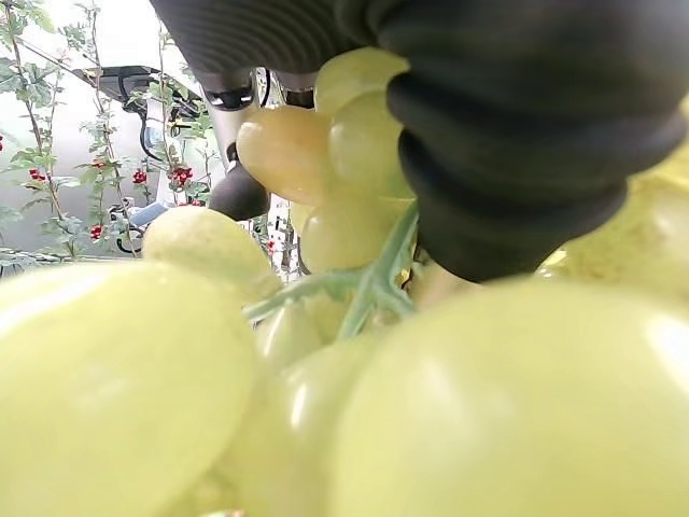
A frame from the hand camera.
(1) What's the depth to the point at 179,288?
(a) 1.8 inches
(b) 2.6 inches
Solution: b
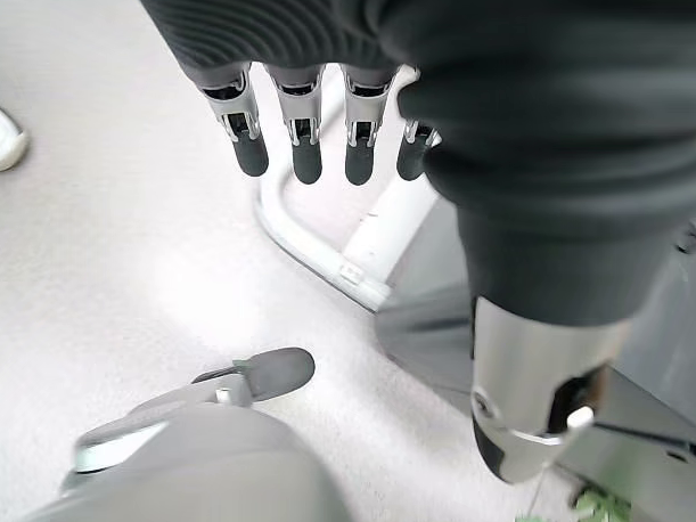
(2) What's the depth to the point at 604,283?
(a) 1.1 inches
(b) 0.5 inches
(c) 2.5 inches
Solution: c
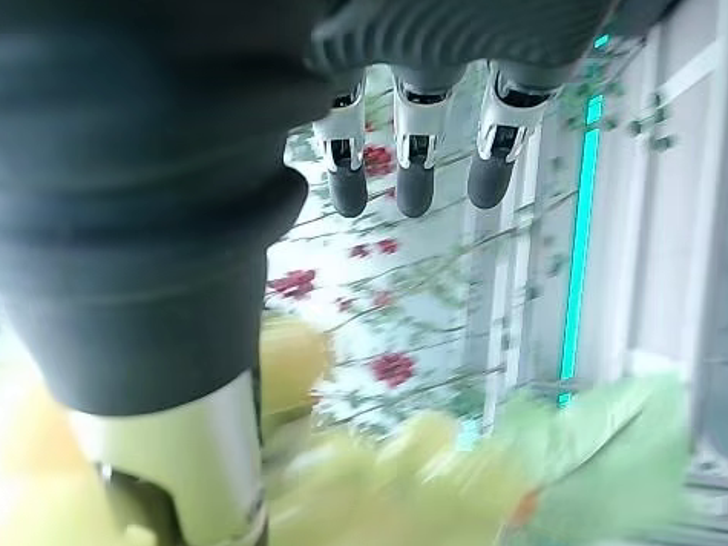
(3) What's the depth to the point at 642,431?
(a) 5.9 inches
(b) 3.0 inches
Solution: a
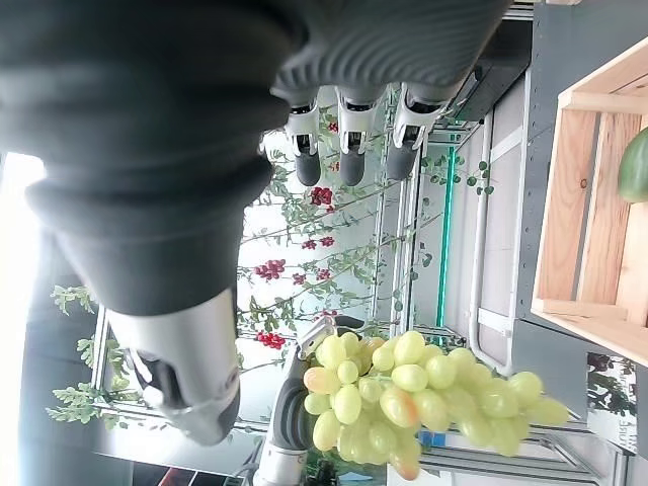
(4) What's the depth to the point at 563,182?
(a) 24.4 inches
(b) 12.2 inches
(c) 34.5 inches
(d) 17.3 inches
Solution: d
